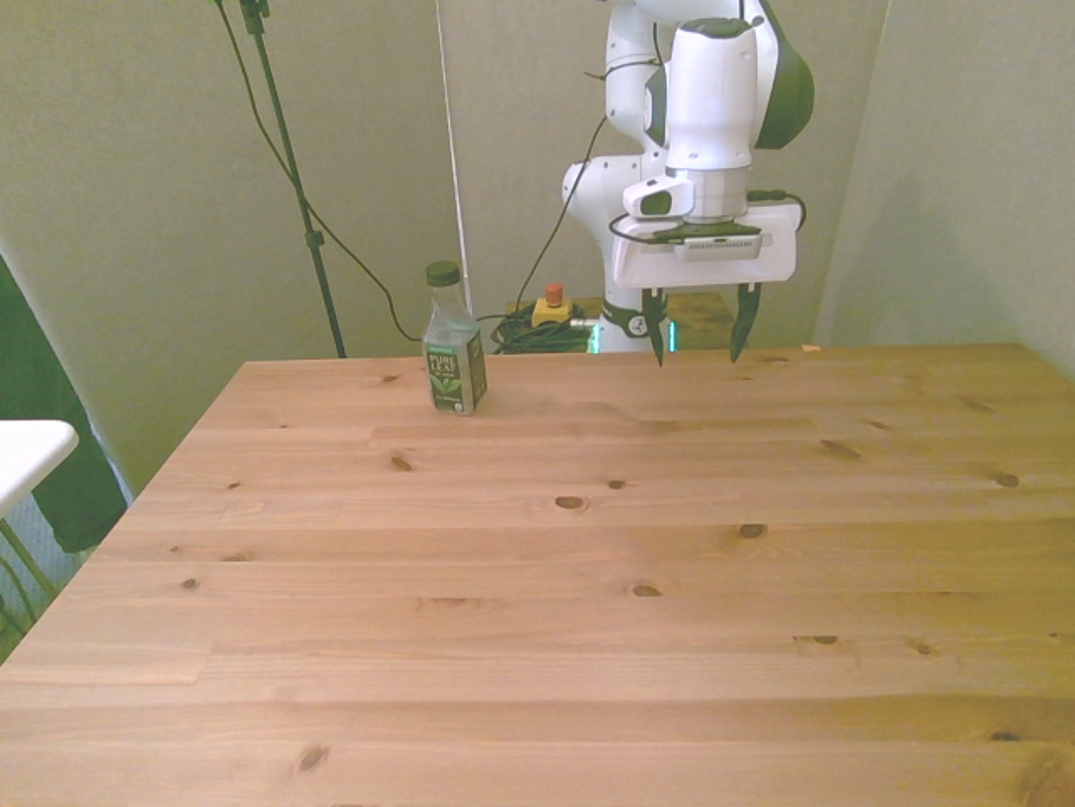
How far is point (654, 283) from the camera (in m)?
0.705
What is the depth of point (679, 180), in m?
0.647
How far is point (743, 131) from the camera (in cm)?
62.0
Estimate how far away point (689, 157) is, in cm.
63.3
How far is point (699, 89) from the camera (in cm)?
60.0
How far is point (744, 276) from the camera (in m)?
0.702
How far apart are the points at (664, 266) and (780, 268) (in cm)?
12.4
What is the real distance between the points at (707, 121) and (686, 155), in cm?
3.7
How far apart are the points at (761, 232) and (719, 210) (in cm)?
6.7
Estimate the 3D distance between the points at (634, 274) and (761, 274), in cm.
13.8
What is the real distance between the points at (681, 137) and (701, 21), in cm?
10.1
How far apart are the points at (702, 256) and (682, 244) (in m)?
0.025
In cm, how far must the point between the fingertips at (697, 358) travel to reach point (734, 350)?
4.3
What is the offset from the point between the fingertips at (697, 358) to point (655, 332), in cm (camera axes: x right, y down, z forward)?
-5.4, -2.9, -2.7
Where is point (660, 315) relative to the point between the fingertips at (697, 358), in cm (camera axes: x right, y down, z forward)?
-5.0, -4.7, -3.6
